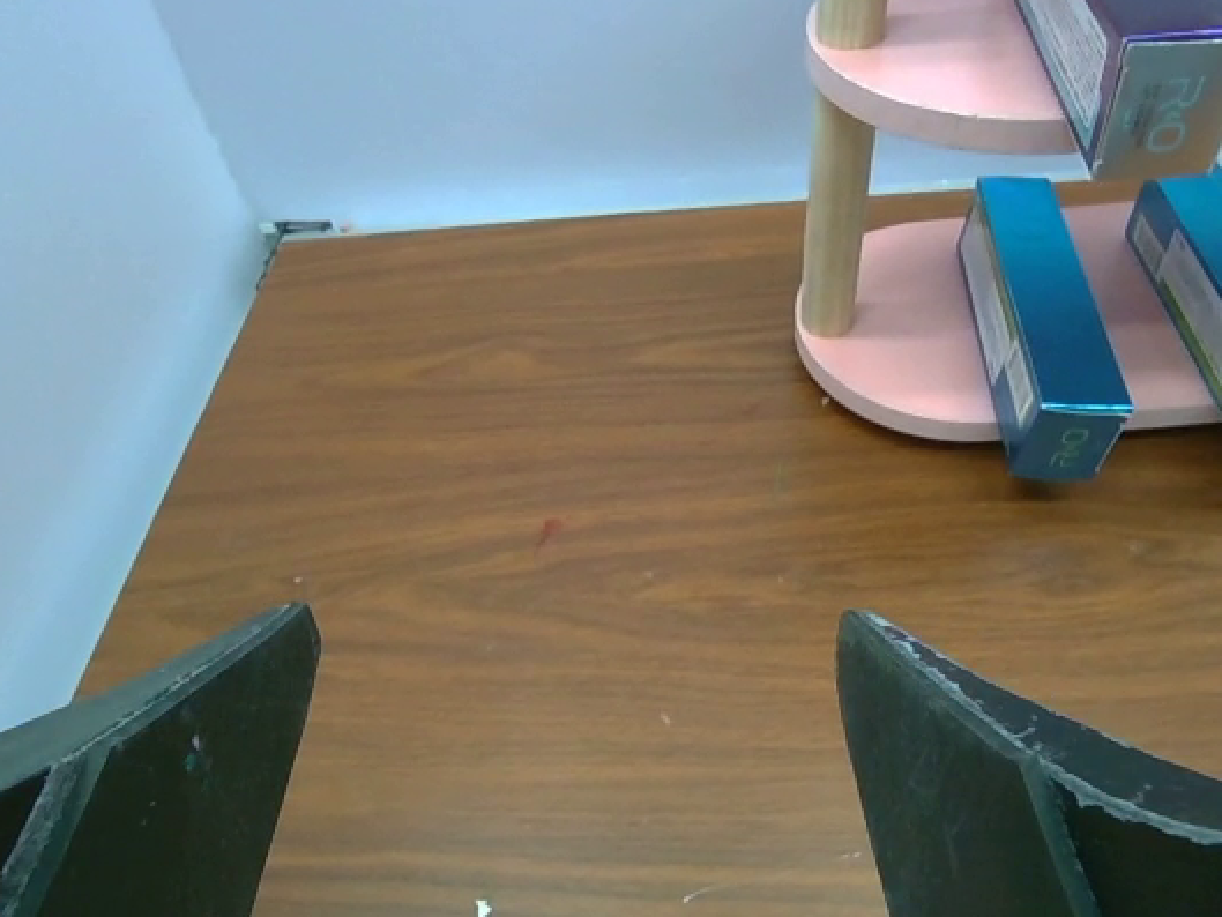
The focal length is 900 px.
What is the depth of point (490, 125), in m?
0.66
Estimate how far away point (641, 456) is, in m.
0.51
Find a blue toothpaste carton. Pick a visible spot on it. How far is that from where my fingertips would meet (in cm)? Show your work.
Where the fingertips would meet: pixel (572, 634), depth: about 14.8 cm
Blue toothpaste carton: pixel (1061, 403), depth: about 39.8 cm
Forward = object depth - fingertip depth = 39.8 - 14.8 = 25.0 cm
Right of the fingertips: about 20.3 cm
Down from the fingertips: about -6.1 cm
Straight-line distance = sqrt(forward^2 + right^2 + down^2) = sqrt(25.0^2 + 20.3^2 + (-6.1)^2) = 32.8 cm
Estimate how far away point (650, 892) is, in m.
0.36
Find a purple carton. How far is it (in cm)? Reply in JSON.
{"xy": [1149, 40], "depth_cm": 27.0}
